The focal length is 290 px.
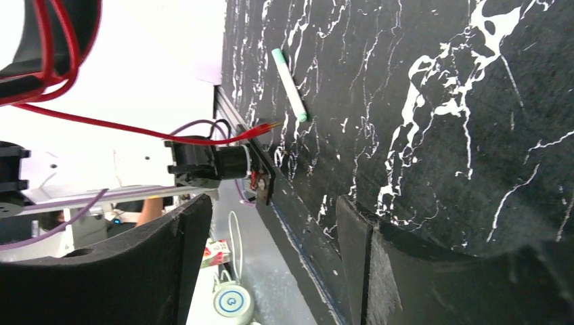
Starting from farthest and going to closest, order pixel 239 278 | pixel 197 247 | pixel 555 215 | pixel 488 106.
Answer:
pixel 239 278 → pixel 488 106 → pixel 555 215 → pixel 197 247

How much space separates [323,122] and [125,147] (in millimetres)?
315

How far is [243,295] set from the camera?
65.1cm

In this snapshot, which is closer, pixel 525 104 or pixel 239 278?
pixel 525 104

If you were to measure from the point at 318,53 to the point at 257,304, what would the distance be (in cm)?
52.9

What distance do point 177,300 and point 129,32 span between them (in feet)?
2.257

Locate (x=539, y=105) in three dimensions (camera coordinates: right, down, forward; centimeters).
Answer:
(12.9, -3.1, 14.8)

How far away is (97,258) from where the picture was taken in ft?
0.217

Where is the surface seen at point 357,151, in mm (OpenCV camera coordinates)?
(67, -14, 281)

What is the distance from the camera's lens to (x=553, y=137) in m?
0.144

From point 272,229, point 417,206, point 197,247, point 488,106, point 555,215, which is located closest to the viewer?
point 197,247

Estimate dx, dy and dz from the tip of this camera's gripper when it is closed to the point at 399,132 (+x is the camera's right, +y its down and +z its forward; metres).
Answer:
(0.097, -0.044, 0.083)

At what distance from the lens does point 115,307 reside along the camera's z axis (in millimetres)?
65

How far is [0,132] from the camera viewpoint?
0.622 meters

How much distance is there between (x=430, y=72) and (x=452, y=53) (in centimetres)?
1.9

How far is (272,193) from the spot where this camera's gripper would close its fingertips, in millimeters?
348

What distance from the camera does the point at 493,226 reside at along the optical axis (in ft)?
0.568

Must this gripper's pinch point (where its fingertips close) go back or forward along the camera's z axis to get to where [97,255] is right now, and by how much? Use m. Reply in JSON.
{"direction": "back", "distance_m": 0.079}

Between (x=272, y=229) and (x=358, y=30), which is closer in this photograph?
(x=358, y=30)

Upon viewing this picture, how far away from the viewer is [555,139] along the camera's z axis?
143 millimetres

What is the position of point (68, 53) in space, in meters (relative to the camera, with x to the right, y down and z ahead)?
(-0.097, -0.050, 0.128)

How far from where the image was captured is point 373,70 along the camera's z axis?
252 millimetres

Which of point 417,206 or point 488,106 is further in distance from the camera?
point 417,206

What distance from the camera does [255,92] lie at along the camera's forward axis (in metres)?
0.516

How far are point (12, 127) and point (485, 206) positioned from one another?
2.790 feet

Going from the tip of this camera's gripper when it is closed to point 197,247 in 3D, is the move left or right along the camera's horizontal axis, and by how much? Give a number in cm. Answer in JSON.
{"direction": "left", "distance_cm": 3.0}

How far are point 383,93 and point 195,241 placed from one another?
0.194 metres
